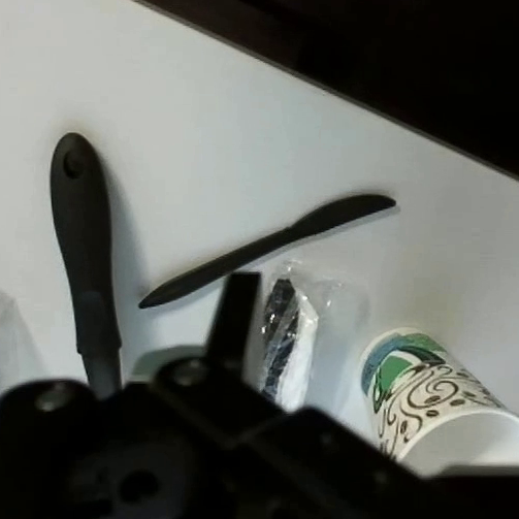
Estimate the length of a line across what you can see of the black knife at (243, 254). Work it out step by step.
Real size ~ 15.5 cm
Edge pixels: (144, 296), (387, 195)
Size in pixels = sqrt((387 - 144)**2 + (296 - 195)**2) = 263 px
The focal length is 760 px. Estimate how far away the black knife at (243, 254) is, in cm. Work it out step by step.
Distance = focal length * real size / size in pixels = 760 * 15.5 / 263 = 44.8 cm
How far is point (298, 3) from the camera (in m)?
1.256
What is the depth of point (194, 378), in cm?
11.4
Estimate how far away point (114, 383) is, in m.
0.423
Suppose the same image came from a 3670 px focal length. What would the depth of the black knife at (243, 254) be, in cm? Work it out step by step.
Distance = focal length * real size / size in pixels = 3670 * 15.5 / 263 = 216.3 cm
